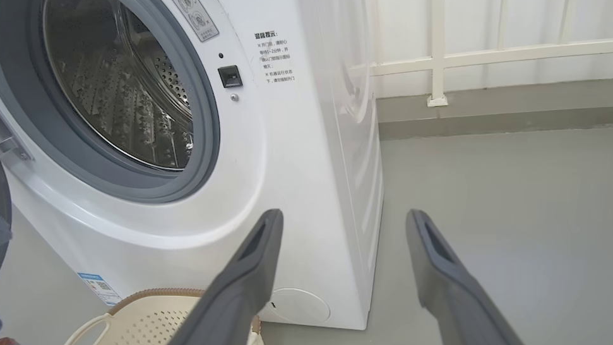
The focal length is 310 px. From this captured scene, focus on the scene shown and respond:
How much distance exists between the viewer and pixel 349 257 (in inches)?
16.59

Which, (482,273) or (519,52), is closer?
(482,273)

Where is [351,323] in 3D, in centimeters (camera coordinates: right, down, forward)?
(7.6, 24.8, 51.0)

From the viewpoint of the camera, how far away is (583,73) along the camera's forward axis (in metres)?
0.955

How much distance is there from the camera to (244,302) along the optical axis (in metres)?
0.070

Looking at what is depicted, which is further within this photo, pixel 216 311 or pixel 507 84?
pixel 507 84

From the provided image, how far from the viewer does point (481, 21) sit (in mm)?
908

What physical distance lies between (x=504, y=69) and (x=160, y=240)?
3.764ft

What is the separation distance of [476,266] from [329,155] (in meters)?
0.443

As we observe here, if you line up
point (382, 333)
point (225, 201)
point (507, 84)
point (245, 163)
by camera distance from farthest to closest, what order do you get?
point (507, 84) → point (382, 333) → point (225, 201) → point (245, 163)

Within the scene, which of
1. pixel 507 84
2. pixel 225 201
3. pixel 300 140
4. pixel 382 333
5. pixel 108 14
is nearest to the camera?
pixel 300 140

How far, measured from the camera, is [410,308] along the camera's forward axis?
55.0 centimetres

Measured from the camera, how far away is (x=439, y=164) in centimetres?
88.3

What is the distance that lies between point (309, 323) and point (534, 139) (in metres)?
0.839

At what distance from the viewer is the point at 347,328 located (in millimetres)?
521

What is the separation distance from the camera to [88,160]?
0.509 m

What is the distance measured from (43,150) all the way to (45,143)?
17mm

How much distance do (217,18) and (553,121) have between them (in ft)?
3.353

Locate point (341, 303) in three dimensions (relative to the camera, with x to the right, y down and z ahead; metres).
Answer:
(0.056, 0.203, 0.484)

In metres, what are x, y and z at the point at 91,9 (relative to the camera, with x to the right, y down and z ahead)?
(-0.384, -0.292, 0.574)

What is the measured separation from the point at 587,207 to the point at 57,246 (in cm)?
108.1

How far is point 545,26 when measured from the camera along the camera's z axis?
87.1 cm

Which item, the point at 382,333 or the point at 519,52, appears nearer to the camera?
the point at 382,333
